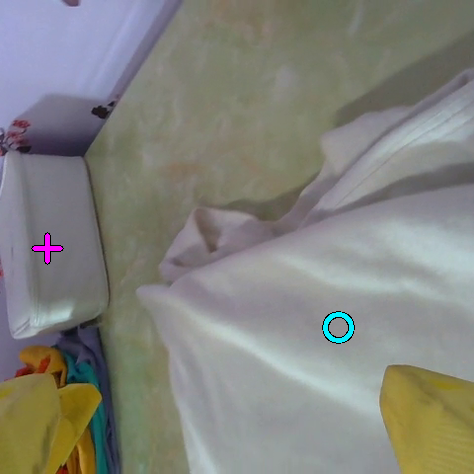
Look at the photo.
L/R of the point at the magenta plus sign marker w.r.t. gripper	left
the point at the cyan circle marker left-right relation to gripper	right
